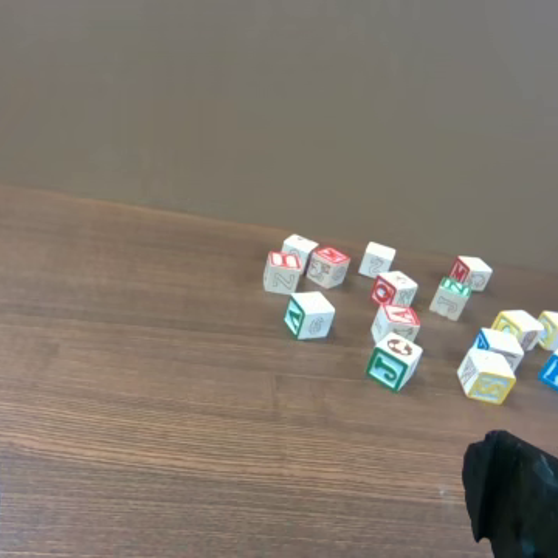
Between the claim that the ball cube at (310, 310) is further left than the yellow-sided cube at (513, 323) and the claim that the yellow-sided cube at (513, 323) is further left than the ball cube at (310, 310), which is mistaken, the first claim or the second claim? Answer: the second claim
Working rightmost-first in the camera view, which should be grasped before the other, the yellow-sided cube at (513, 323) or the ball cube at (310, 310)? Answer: the yellow-sided cube
